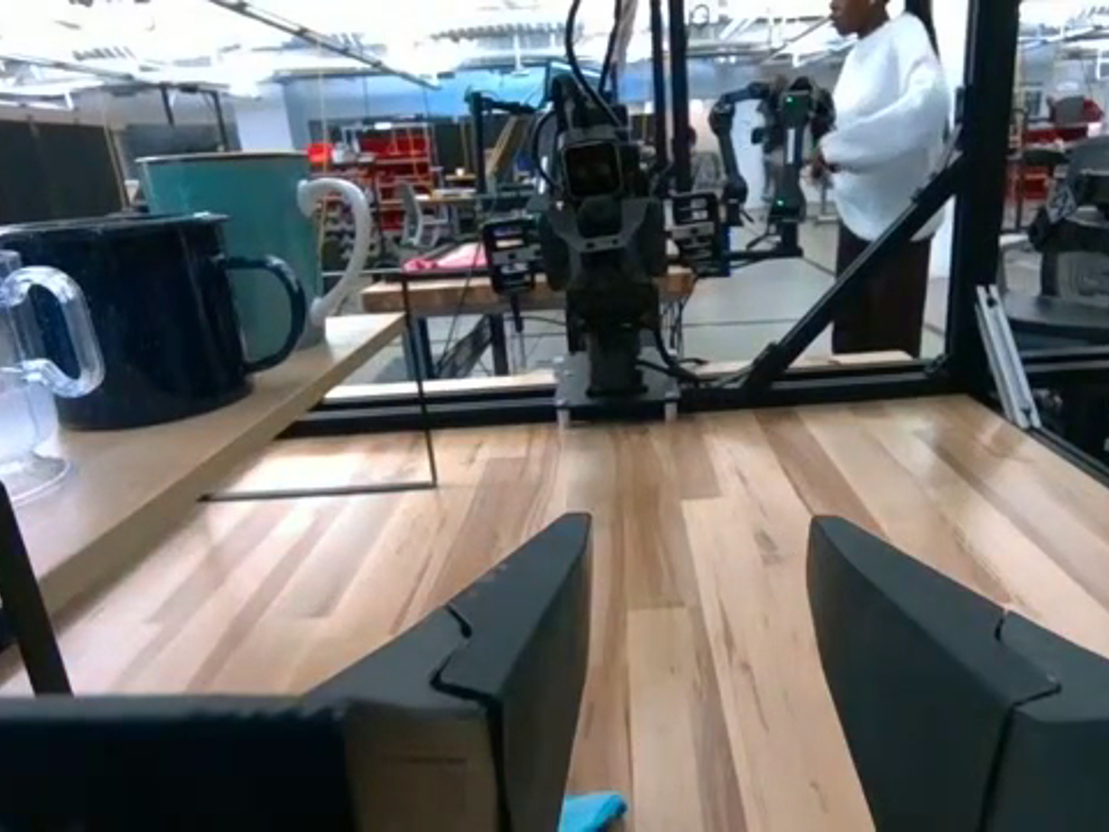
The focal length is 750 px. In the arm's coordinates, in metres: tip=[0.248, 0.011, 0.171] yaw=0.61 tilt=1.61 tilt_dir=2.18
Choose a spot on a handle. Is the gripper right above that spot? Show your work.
Handle: pixel (35, 276)
Going straight down, the gripper lands: below the image
Offset right in the image ≈ -0.219 m
Offset up in the image ≈ 0.158 m
Image right, in the arm's axes = (cos(yaw), sin(yaw)) = (cos(0.61), sin(0.61)) = (0.820, 0.573)
Image up, in the arm's axes = (-sin(yaw), cos(yaw)) = (-0.573, 0.820)
Move = offset right · image right + offset up · image up = -0.219 · (0.820, 0.573) + 0.158 · (-0.573, 0.820) = (-0.270, 0.004) m
New position = tip + move = (0.248, 0.011) + (-0.270, 0.004) = (-0.022, 0.015) m
Distance to move = √((-0.270)² + 0.004²) = 0.270 m
Lined up (within 0.02 m)? 0.270 ≥ 0.02, so no
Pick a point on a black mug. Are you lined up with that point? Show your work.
Black mug: pixel (149, 264)
Going straight down, the gripper lands: below the image
Offset right in the image ≈ -0.233 m
Offset up in the image ≈ 0.239 m
Image right, in the arm's axes = (cos(yaw), sin(yaw)) = (cos(0.61), sin(0.61)) = (0.820, 0.573)
Image up, in the arm's axes = (-sin(yaw), cos(yaw)) = (-0.573, 0.820)
Move = offset right · image right + offset up · image up = -0.233 · (0.820, 0.573) + 0.239 · (-0.573, 0.820) = (-0.328, 0.062) m
New position = tip + move = (0.248, 0.011) + (-0.328, 0.062) = (-0.080, 0.073) m
Distance to move = √((-0.328)² + 0.062²) = 0.334 m
Lined up (within 0.02 m)? 0.334 ≥ 0.02, so no
